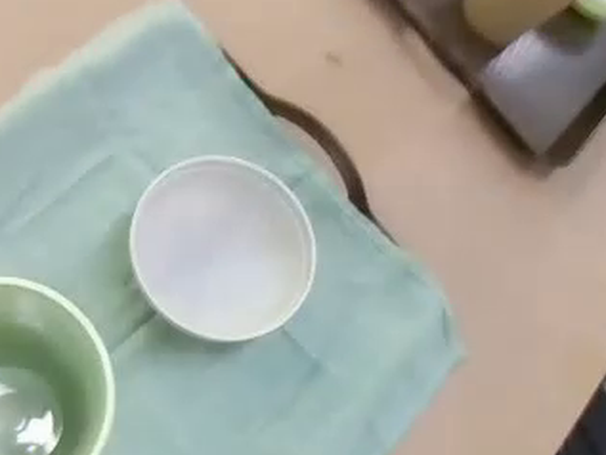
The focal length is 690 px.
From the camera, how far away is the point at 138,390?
0.407 m

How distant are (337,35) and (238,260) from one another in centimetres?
23.1

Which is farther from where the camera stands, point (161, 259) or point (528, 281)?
point (528, 281)

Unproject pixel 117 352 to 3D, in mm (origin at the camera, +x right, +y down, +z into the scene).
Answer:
(-114, 75, 410)

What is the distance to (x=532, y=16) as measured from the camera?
586mm

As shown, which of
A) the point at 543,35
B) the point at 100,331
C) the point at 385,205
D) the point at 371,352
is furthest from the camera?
the point at 543,35

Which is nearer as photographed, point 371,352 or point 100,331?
point 100,331

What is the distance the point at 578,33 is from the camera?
707mm

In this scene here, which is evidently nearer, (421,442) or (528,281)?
(421,442)

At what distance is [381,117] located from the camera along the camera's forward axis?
0.558 meters

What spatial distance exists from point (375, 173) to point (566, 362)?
0.750ft

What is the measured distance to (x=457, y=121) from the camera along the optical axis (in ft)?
1.936

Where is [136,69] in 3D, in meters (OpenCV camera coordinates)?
(-0.115, -0.111, 0.466)

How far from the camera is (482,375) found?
516 millimetres

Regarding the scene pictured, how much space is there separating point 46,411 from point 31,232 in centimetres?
11.2

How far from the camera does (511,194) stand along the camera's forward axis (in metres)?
0.587

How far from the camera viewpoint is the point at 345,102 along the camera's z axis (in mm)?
549

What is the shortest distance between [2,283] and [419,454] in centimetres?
33.3

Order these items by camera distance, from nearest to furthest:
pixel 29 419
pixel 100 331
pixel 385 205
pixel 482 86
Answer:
pixel 29 419 < pixel 100 331 < pixel 385 205 < pixel 482 86

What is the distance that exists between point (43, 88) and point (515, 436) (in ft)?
1.414

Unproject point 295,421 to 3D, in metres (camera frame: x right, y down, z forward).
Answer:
(-0.005, 0.124, 0.433)

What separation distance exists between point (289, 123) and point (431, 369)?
21.1cm

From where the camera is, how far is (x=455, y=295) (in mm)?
529
